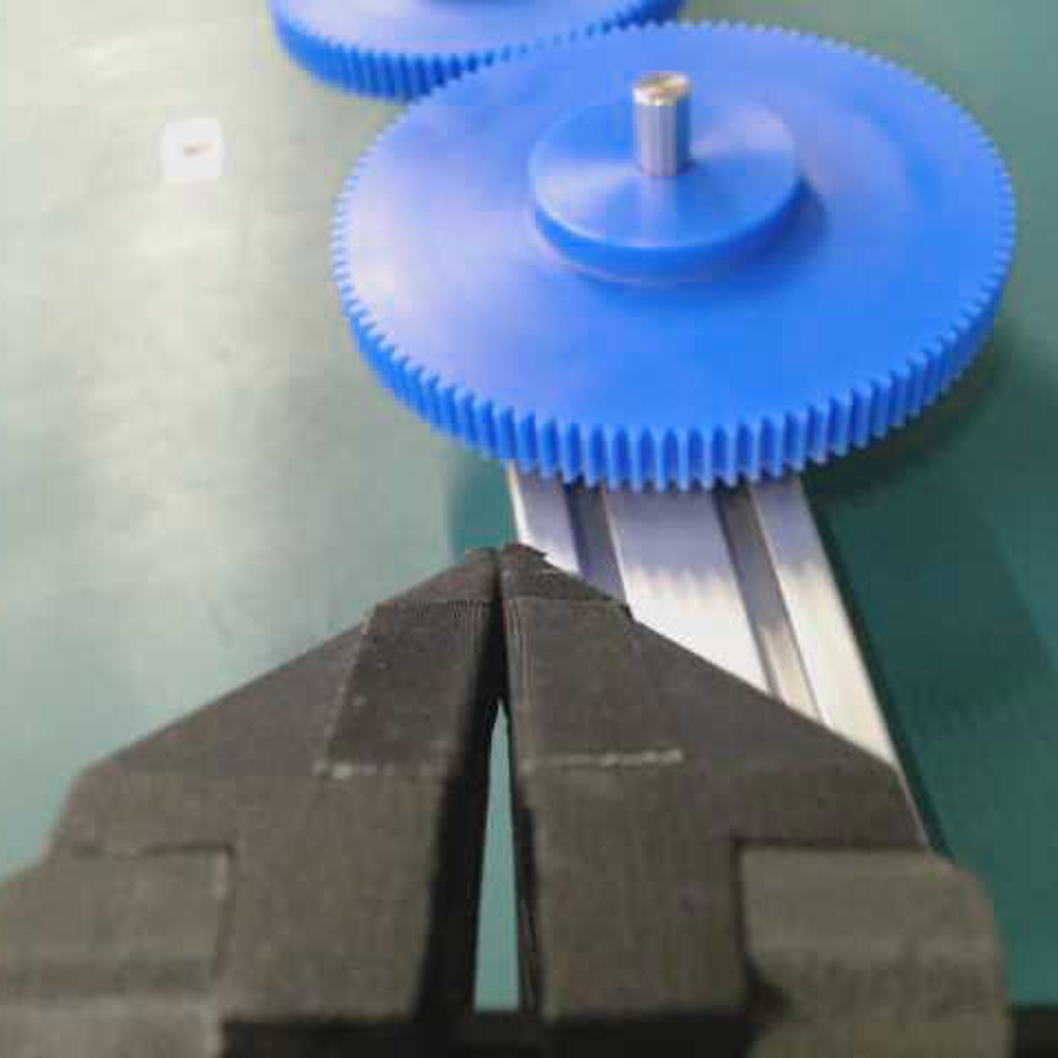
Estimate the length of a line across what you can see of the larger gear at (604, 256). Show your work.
Physical size ≈ 14.7 cm
Opposite edges: (336, 256), (1010, 256)
Apparent size = 1010 − 336 = 674 px
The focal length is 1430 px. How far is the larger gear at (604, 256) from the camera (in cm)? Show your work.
Distance = focal length × physical size ÷ apparent size = 1430 × 14.7 ÷ 674 = 31.2 cm
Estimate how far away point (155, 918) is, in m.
0.083
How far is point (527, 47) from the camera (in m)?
0.374
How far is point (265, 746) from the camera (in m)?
0.099
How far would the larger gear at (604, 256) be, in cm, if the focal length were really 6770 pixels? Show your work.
Distance = focal length × physical size ÷ apparent size = 6770 × 14.7 ÷ 674 = 147.7 cm
